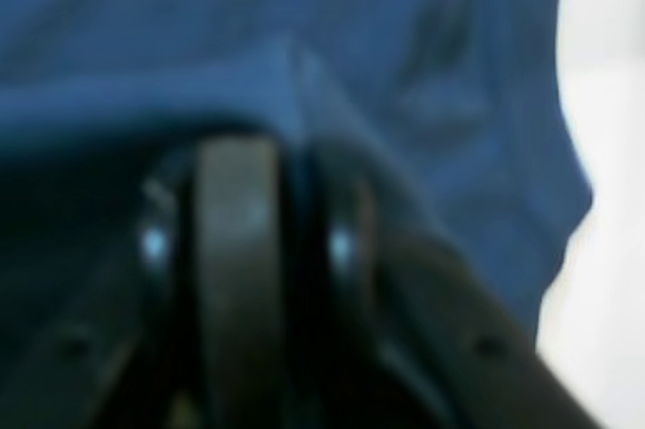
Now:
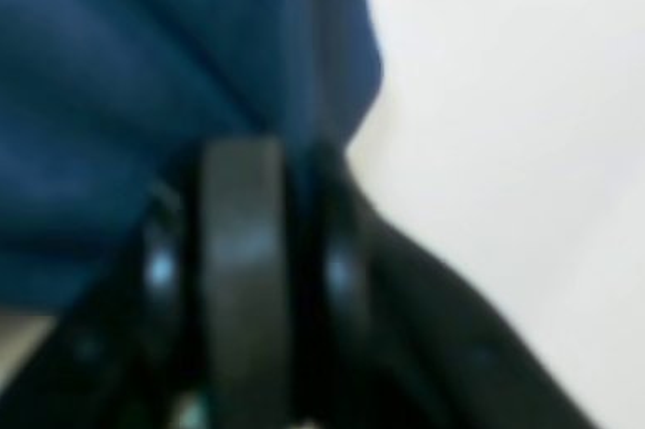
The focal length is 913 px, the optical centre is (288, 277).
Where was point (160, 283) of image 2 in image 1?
on the gripper
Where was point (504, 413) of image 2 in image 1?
on the gripper
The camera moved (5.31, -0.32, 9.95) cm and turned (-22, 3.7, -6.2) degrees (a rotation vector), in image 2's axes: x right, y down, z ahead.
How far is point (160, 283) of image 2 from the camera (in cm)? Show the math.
Match in image 1: it moves with the camera, so can't triangulate
Depth ≈ 9.2 cm
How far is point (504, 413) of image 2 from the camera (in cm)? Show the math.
Match in image 1: it moves with the camera, so can't triangulate
Depth ≈ 7.4 cm
